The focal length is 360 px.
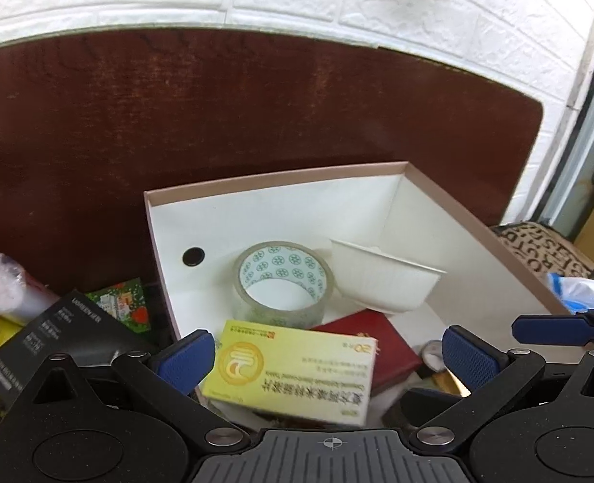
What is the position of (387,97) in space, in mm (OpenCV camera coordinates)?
(84, -138, 317)

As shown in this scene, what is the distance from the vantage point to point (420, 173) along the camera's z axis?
1.145ft

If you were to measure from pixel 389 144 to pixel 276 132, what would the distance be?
12.8cm

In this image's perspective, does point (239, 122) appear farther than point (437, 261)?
No

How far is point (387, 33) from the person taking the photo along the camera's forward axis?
310 mm

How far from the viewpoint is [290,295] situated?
13.42 inches

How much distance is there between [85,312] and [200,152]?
0.488ft

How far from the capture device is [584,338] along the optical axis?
15.0cm

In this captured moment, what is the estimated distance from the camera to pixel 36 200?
0.23 meters

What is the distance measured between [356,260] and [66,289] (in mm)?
264

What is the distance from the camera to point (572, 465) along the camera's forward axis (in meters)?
0.04

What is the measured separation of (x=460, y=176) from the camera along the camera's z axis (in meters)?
0.44

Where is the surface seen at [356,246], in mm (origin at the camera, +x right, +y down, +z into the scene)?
(48, 4, 293)

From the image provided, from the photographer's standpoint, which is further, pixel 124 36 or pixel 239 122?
pixel 239 122

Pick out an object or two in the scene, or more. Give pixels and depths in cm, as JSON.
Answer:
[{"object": "yellow medicine box", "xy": [291, 372], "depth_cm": 24.4}, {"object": "white cardboard box", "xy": [266, 207], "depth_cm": 31.9}, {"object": "black carton", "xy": [55, 338], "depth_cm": 18.7}]

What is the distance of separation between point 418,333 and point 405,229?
0.376 feet

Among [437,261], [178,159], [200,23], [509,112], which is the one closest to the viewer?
[200,23]

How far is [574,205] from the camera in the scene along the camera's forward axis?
0.89 metres
